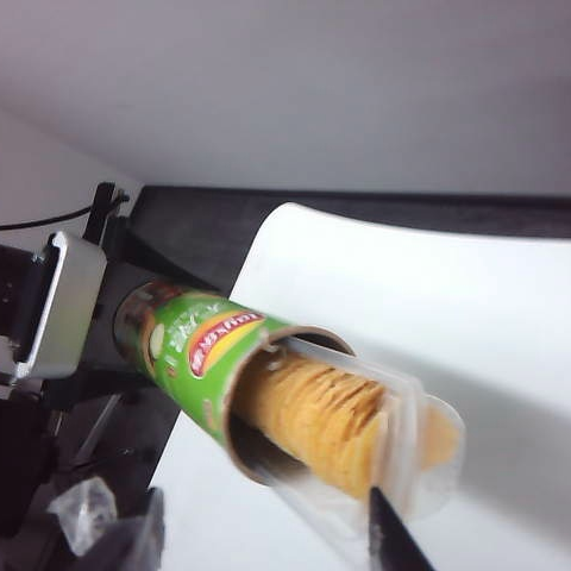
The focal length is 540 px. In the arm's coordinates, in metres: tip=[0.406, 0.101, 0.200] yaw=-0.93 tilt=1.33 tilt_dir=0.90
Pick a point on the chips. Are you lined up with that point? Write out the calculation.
Chips: at (318, 416)
Going straight down, the gripper lands: right of the image
Gap right in the image ≈ -0.059 m
Gap up in the image ≈ 0.056 m
Image right, in the arm's axes = (cos(yaw), sin(yaw)) = (cos(-0.93), sin(-0.93)) = (0.598, -0.802)
Image up, in the arm's axes = (-sin(yaw), cos(yaw)) = (0.802, 0.598)
Move = gap right × image right + gap up × image up = -0.059 × (0.598, -0.802) + 0.056 × (0.802, 0.598) = (0.010, 0.081) m
New position = tip + move = (0.406, 0.101) + (0.010, 0.081) = (0.416, 0.182) m
Length of the move = √(0.010² + 0.081²) = 0.082 m
Lined up (within 0.02 m)? 0.082 ≥ 0.02, so no
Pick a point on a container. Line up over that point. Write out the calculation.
Container: at (407, 458)
Going straight down, the gripper lands: right of the image
Gap right in the image ≈ -0.031 m
Gap up in the image ≈ 0.038 m
Image right, in the arm's axes = (cos(yaw), sin(yaw)) = (cos(-0.93), sin(-0.93)) = (0.598, -0.802)
Image up, in the arm's axes = (-sin(yaw), cos(yaw)) = (0.802, 0.598)
Move = gap right × image right + gap up × image up = -0.031 × (0.598, -0.802) + 0.038 × (0.802, 0.598) = (0.012, 0.048) m
New position = tip + move = (0.406, 0.101) + (0.012, 0.048) = (0.418, 0.149) m
Length of the move = √(0.012² + 0.048²) = 0.049 m
Lined up to begin with (within 0.02 m)? 0.049 ≥ 0.02, so no
